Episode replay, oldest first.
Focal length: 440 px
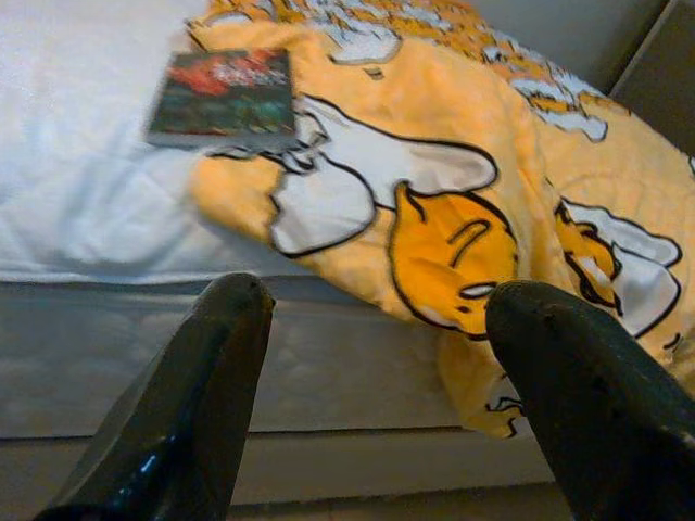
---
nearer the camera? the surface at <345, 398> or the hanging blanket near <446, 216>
the hanging blanket near <446, 216>
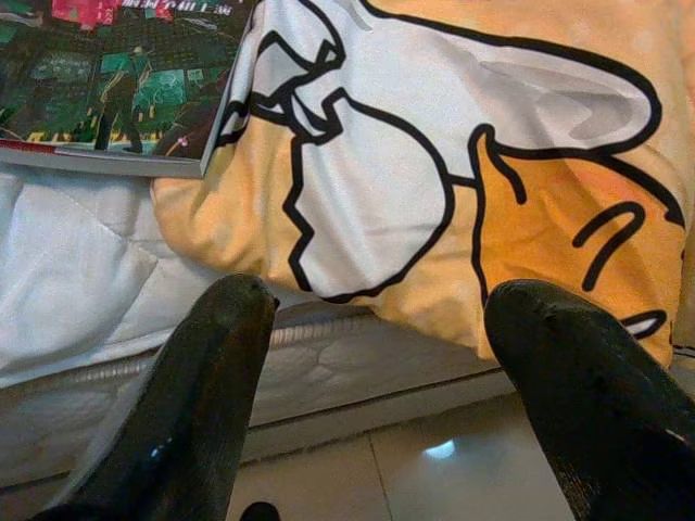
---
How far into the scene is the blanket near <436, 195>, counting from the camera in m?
approximately 0.239m
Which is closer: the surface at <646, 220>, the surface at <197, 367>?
the surface at <197, 367>
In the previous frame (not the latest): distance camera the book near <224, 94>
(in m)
approximately 0.448m
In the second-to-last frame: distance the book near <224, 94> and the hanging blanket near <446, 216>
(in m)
approximately 0.261m
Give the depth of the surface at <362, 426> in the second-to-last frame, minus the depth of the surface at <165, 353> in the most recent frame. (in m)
0.443m
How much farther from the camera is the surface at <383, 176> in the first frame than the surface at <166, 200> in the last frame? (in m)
0.171m
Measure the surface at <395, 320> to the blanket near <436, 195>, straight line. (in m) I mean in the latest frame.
approximately 0.076m
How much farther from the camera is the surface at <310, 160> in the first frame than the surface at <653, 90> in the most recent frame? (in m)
0.174m
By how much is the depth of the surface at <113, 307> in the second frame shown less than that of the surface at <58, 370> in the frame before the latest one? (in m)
0.163m
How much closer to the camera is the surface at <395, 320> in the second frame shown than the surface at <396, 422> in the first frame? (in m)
0.255m
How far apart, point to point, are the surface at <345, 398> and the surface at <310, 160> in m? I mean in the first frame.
approximately 0.253m
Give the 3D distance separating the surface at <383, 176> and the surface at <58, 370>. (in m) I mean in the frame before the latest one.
approximately 0.343m
